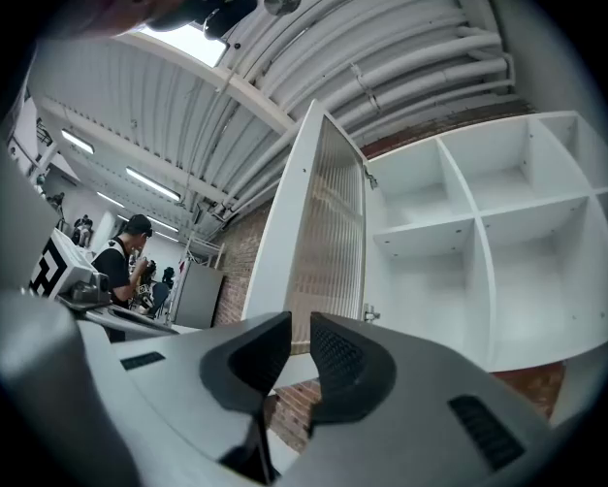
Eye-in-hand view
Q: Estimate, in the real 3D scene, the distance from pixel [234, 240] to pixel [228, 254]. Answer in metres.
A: The 3D distance between pixel [234, 240] and pixel [228, 254] comes to 0.26 meters.
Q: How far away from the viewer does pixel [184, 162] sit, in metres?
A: From the viewpoint of this photo, pixel [184, 162] is 1.82 meters away.
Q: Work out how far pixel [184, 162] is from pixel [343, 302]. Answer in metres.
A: The straight-line distance between pixel [184, 162] and pixel [343, 302] is 2.94 meters.
